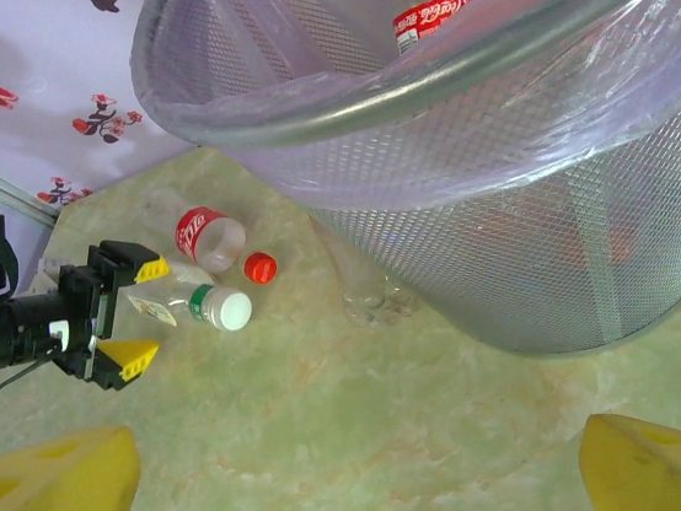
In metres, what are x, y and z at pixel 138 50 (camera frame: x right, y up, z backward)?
(-0.086, 0.087, -0.204)

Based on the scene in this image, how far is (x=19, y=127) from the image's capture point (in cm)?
72.4

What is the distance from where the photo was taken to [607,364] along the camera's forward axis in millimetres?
306

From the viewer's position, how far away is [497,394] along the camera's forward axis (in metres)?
0.334

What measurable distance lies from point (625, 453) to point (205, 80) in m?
0.227

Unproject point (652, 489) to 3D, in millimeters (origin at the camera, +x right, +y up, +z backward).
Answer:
(48, -36, -71)

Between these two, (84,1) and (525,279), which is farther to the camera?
(84,1)

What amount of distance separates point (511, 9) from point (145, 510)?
514 mm

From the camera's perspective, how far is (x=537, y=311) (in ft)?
0.789

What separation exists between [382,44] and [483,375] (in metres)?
0.239

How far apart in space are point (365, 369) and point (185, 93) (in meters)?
0.267

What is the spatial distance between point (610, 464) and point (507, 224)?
0.309ft

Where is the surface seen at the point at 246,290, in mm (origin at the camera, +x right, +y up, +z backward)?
(-101, -38, -518)

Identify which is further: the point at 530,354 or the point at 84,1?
the point at 84,1

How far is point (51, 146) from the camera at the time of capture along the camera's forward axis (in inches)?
29.82

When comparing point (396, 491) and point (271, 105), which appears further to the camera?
point (396, 491)

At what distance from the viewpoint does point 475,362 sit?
0.352m

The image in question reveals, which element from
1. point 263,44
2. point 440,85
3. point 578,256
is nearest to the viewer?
point 440,85

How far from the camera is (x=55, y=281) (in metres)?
0.452

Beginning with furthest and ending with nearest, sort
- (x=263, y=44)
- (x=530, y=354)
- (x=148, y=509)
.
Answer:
1. (x=148, y=509)
2. (x=530, y=354)
3. (x=263, y=44)

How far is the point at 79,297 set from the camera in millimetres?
422

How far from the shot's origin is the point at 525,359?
33.5 centimetres

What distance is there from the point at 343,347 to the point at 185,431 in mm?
191
